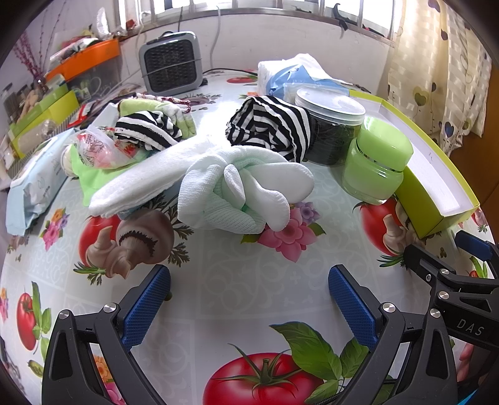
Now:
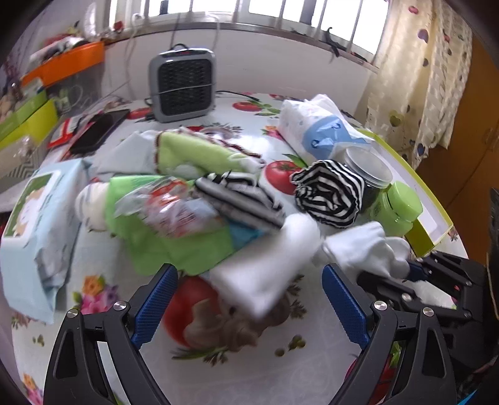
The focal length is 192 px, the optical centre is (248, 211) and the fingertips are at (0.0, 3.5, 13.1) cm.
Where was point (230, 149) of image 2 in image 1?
[164, 101]
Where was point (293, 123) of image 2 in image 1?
[261, 81]
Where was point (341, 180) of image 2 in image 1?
[270, 112]
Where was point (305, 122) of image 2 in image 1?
[269, 76]
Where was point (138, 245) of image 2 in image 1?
[85, 182]
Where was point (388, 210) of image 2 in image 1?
[356, 154]
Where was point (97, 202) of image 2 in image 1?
[68, 153]
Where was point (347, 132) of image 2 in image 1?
[308, 75]
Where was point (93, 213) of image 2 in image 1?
[66, 161]
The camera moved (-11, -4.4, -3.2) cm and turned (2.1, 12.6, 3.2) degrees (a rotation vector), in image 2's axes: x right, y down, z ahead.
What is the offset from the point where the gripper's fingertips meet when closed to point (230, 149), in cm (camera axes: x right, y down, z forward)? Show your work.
Match in image 1: (164, 101)
Lens distortion: too large to triangulate
Estimated depth ≈ 17.2 cm
Right of the camera ≈ -1.7 cm
Down from the camera ≈ -5.8 cm
Offset = (right, down, depth) - fingertips = (-1.7, -5.8, 17.2) - (0.0, 3.5, 13.1) = (-1.7, -9.3, 4.1) cm
Between the fingers? no
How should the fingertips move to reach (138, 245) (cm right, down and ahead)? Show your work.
Match in image 1: (85, 182)
Lens distortion: too large to triangulate
Estimated depth ≈ 13.7 cm
Right of the camera ≈ -9.0 cm
Down from the camera ≈ 2.8 cm
Offset = (right, down, depth) - fingertips = (-9.0, 2.8, 13.7) - (0.0, 3.5, 13.1) = (-9.0, -0.7, 0.6) cm
Between the fingers? no
